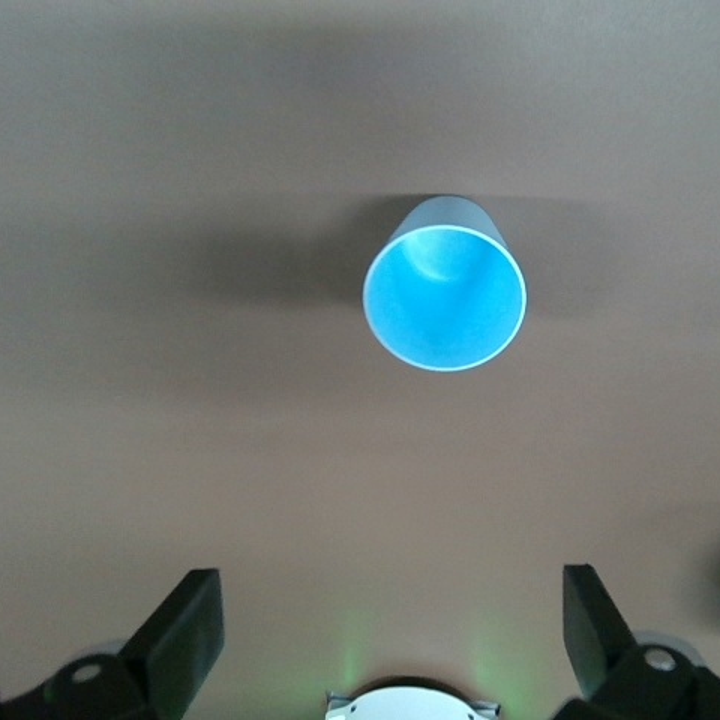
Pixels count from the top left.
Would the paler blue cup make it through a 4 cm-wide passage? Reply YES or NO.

NO

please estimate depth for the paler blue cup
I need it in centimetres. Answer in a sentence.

In this image, the depth of the paler blue cup is roughly 35.8 cm.

